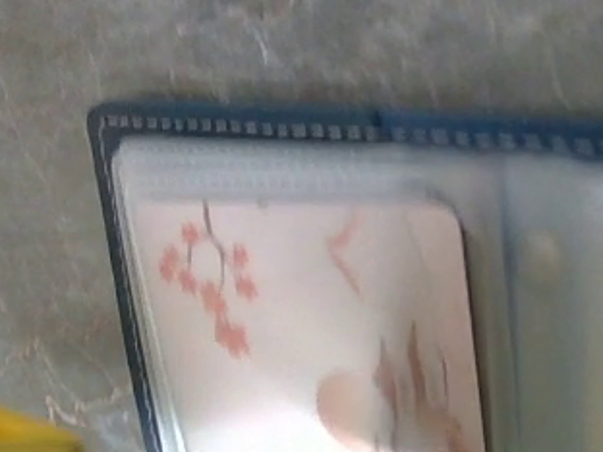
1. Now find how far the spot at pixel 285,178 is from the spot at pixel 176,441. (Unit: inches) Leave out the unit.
2.2
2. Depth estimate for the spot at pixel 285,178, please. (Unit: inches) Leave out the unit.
4.1
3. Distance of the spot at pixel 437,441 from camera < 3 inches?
No.
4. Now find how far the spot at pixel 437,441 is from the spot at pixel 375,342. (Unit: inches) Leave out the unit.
0.6
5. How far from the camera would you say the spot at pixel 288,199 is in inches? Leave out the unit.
4.1
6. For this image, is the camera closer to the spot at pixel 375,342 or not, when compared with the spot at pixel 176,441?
Yes.
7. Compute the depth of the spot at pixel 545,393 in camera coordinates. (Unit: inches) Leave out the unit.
3.6
